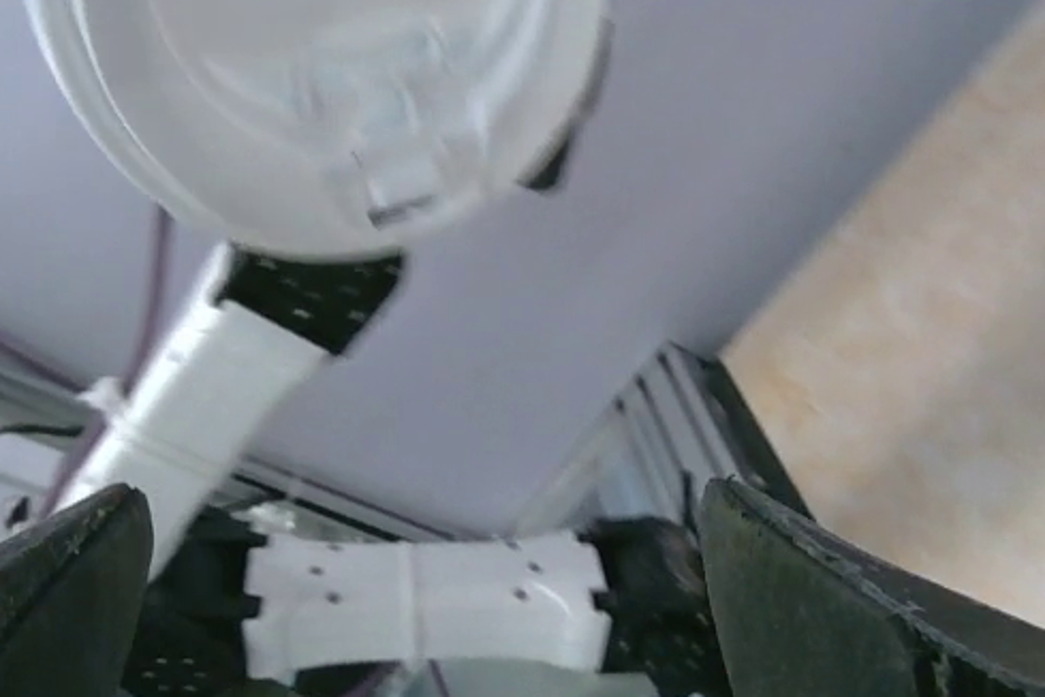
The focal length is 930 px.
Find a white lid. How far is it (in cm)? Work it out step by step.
Location: (319, 13)
Edge pixels: (45, 54), (597, 54)
Size in the image = 597 - 45 = 552 px
True size ≈ 8.0 cm
Depth = focal length * true size / size in the image = 930 * 8.0 / 552 = 13.5 cm
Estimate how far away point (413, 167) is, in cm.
14.0
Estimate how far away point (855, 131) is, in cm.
71.6
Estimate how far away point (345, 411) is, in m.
0.825
